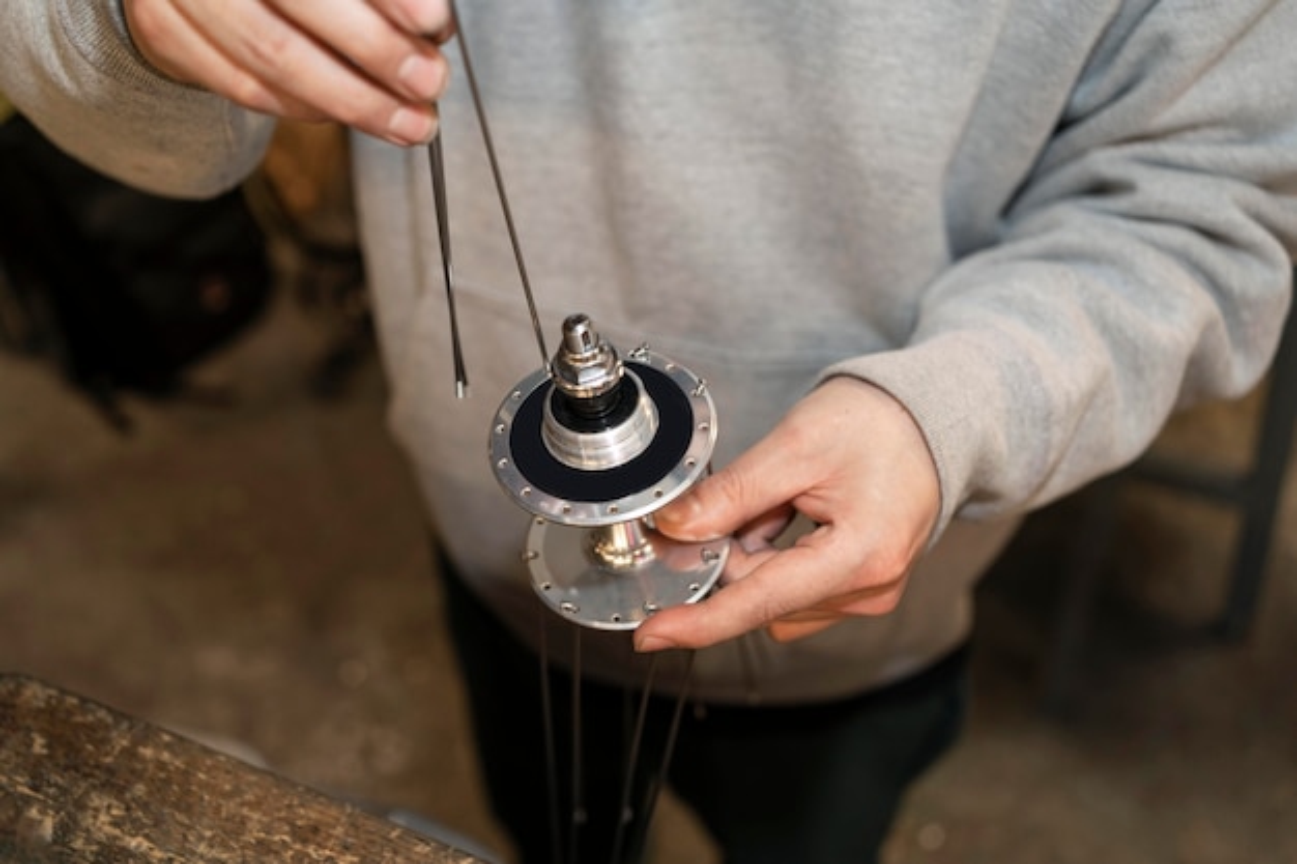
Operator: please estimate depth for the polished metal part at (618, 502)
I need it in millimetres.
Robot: 694 millimetres
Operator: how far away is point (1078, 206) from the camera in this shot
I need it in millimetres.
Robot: 843 millimetres
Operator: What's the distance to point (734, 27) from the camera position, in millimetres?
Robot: 826 millimetres
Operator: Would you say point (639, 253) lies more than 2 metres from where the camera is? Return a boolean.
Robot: False
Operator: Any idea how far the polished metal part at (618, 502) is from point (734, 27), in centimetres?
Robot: 23 centimetres
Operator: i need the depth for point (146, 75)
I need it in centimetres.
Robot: 79 centimetres
